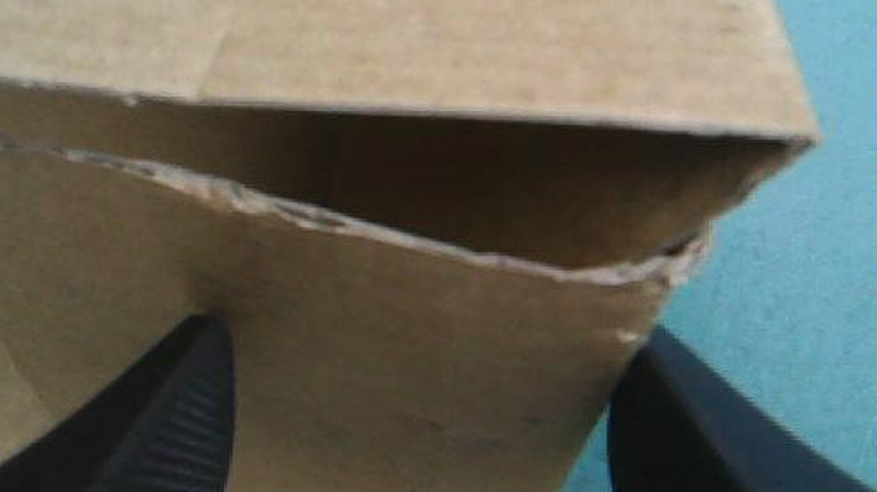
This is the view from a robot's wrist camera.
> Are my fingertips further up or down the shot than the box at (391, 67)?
Down
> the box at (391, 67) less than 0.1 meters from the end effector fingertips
Yes
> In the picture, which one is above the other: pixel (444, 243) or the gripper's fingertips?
Pixel (444, 243)
